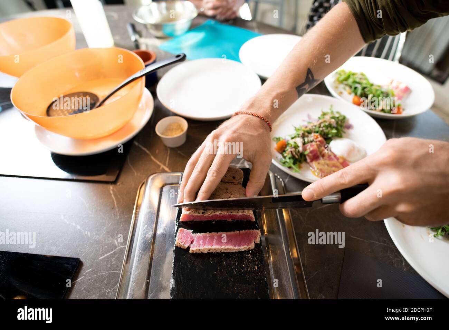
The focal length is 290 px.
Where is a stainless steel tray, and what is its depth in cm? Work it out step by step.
Position in the image: (161, 243)
Endpoints: (128, 239), (297, 249)
Size in pixels = sqrt((297 - 128)**2 + (249 - 239)**2) = 169 px
Actual size ~ 25.2 cm
Depth = focal length * actual size / size in pixels = 290 * 25.2 / 169 = 43.2 cm
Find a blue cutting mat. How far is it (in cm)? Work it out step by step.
Position in the image: (210, 41)
Endpoints: (159, 46), (259, 35)
Size in pixels = sqrt((259 - 159)**2 + (46 - 35)**2) = 101 px
Actual size ~ 28.8 cm
Depth = focal length * actual size / size in pixels = 290 * 28.8 / 101 = 82.7 cm
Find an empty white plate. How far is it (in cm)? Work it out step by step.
Position in the image: (101, 142)
Endpoints: (47, 148), (150, 116)
Size in pixels = sqrt((150 - 47)**2 + (148 - 116)**2) = 108 px
Actual size ~ 20.0 cm
Depth = focal length * actual size / size in pixels = 290 * 20.0 / 108 = 53.7 cm
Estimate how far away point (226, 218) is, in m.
0.453
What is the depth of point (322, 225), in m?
0.457
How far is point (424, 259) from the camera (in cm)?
40.2
